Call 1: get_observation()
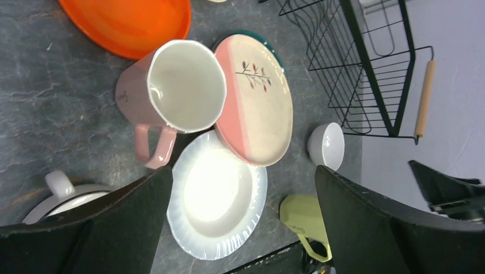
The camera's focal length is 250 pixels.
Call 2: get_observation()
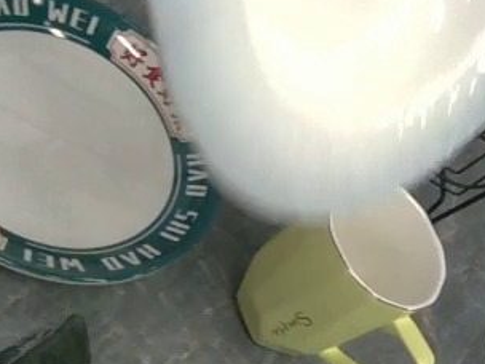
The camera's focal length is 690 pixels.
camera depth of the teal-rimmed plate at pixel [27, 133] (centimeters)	41.0
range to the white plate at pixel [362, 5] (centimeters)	19.7
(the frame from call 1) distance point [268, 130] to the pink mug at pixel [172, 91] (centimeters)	18.0
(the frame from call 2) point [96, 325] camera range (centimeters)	37.7
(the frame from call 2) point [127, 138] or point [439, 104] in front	point [439, 104]
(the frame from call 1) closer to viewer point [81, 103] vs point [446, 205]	point [81, 103]
